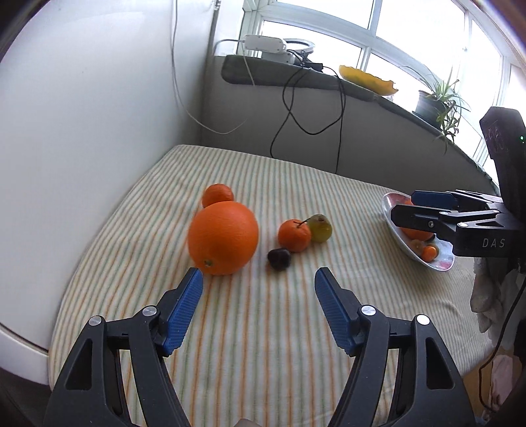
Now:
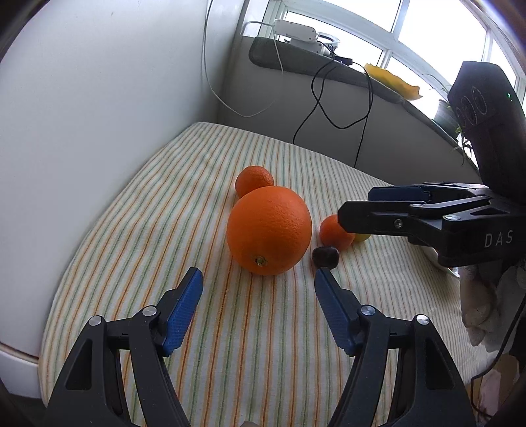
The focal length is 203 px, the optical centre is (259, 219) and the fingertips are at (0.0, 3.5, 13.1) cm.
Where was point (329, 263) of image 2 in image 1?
[283, 264]
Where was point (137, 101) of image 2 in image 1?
[117, 139]
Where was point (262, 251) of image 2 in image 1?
[209, 255]
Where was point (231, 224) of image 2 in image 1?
[190, 234]
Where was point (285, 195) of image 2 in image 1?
[232, 208]
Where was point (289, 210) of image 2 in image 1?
[232, 220]
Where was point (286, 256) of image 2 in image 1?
[228, 259]
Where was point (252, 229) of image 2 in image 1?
[203, 238]
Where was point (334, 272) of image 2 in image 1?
[288, 271]
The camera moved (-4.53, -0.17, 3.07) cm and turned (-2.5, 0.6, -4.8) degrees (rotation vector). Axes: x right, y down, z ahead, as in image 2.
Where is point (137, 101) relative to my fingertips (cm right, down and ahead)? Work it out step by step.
Match in image 1: (117, 139)
Lens distortion: too large to triangulate
Estimated depth: about 16.1 cm
Right of the camera: about -13.0 cm
Down from the camera: about -12.7 cm
From the fingertips = (right, down, depth) - fingertips = (-13.0, -12.7, 16.1) - (0.0, 3.5, 13.1) = (-13.0, -16.2, 3.0) cm
Between the fingers? no
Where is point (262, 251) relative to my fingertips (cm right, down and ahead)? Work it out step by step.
Match in image 1: (209, 255)
Lens distortion: small
Corrected for the turn = (209, 255) rotated by (2.5, -0.6, 4.8) degrees = (205, 242)
Parallax in x = 205 - 262 = -57 px
Pixels from centre = 205 - 259 = -54 px
Depth = (focal length * move right - pixels from centre * move ahead) / parallax = (203 * (-4.53) - (-54) * 3.07) / (-57) = (-919.59 - (-165.78)) / (-57) = -753.81 / (-57) = 13.2 cm
Right of the camera = (x - centre x) * depth / focal length = (262 - 259) * 13.2 / 203 = 0.2 cm
Down from the camera = (y - centre y) * depth / focal length = (251 - 219) * 13.2 / 203 = 2.1 cm
From the fingertips = (right, down, depth) - fingertips = (0.2, 2.1, 13.2) - (0.0, 3.5, 13.1) = (0.2, -1.4, 0.1) cm
Between the fingers? maybe
